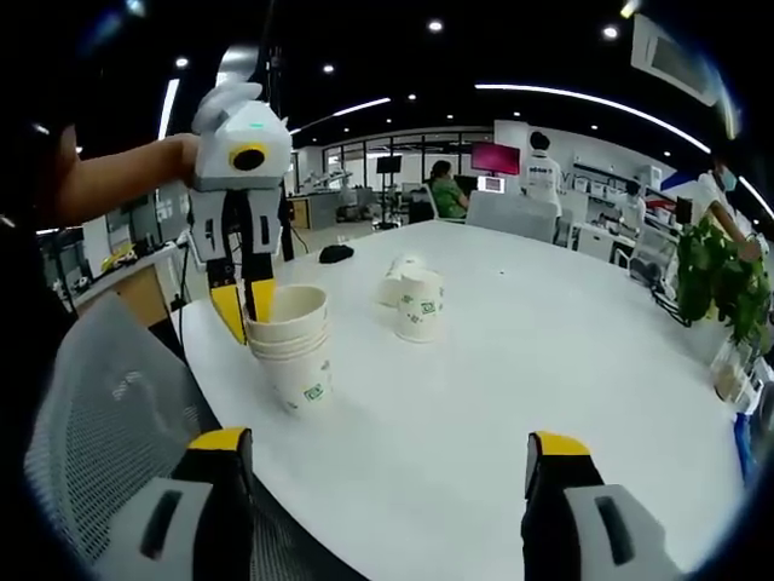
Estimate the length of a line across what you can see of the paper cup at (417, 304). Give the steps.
Physical size ≈ 6.2 cm
Opposite edges: (398, 302), (443, 308)
Size in pixels = sqrt((443 - 398)^2 + (308 - 302)^2) = 45 px
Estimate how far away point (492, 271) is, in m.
0.595
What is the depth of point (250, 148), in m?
0.127
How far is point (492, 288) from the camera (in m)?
0.504
